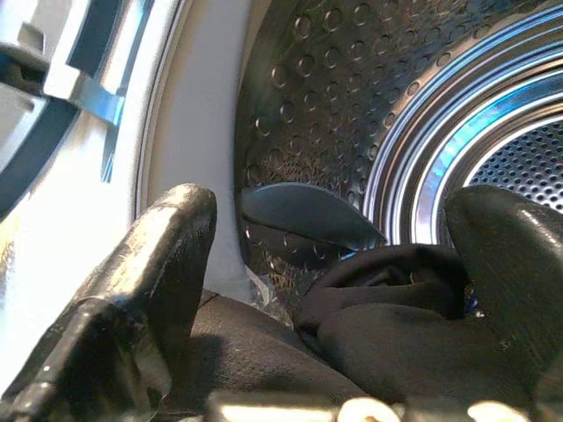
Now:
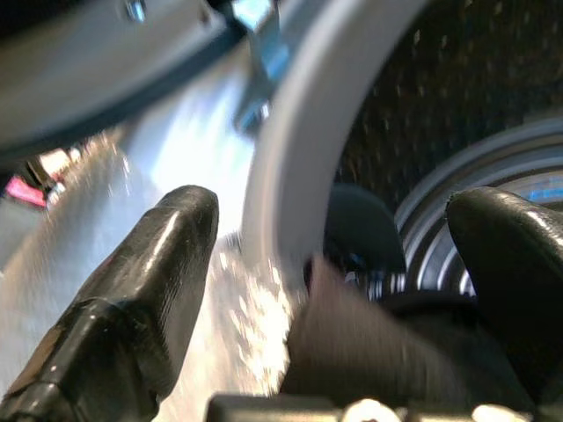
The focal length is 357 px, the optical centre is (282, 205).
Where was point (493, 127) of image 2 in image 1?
[424, 67]
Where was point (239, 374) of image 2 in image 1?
hidden
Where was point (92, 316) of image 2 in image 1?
on the gripper
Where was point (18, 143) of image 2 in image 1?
out of view
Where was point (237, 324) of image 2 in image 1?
hidden
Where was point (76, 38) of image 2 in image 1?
out of view
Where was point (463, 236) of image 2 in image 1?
on the gripper
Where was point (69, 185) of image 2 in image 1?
out of view
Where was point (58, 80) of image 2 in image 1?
out of view
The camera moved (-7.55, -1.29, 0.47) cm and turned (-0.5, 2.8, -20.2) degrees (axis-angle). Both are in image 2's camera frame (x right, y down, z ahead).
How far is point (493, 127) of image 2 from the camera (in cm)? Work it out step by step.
Same point in image 1: (424, 67)
Lens distortion: small
With the camera's turn undone = (424, 67) rotated by (0.5, -2.8, 20.2) degrees = (443, 120)
Disparity in x = 443 − 493 = -50 px
Pixels from centre = 443 − 282 = 161 px
Depth = (focal length × move right − pixels from centre × move ahead) / disparity = (357 × (-7.55) − 161 × 0.47) / (-50) = (-2695.35 − 75.67) / (-50) = -2771.02 / (-50) = 55.4 cm
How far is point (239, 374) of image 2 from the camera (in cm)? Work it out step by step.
Same point in image 1: hidden, so can't triangulate
Depth ≈ 12.2 cm
